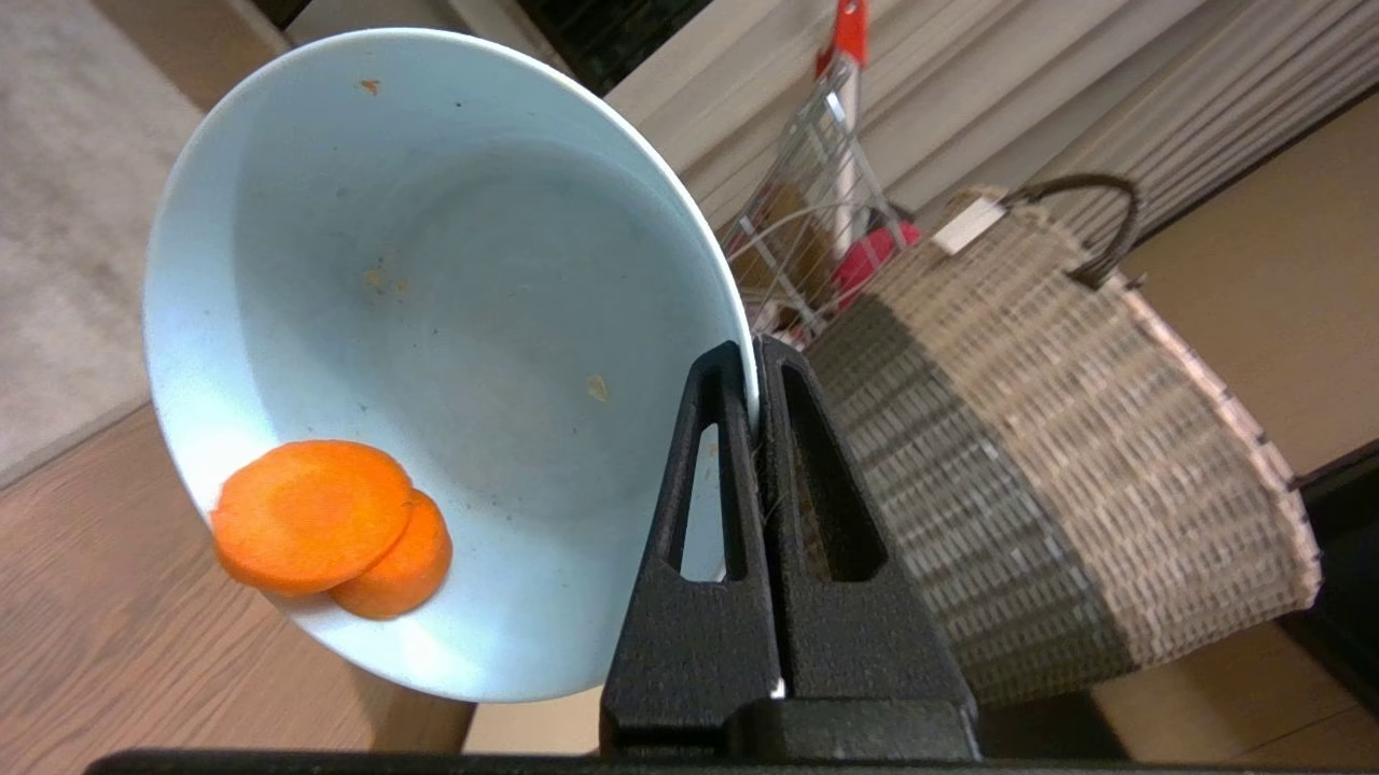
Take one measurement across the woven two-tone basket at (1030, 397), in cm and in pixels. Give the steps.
Actual size ≈ 34.3 cm
Endpoints: (950, 253), (1174, 658)
Size in the image = √((1174 − 950)² + (658 − 253)²) = 463 px
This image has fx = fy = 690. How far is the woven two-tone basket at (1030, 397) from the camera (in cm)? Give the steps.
Distance = focal length × actual size / size in the image = 690 × 34.3 / 463 = 51.1 cm
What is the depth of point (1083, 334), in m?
0.490
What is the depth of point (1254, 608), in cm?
48.1
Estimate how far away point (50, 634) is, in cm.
60.7
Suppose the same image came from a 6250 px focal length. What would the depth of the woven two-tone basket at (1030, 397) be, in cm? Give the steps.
Distance = focal length × actual size / size in the image = 6250 × 34.3 / 463 = 463.0 cm
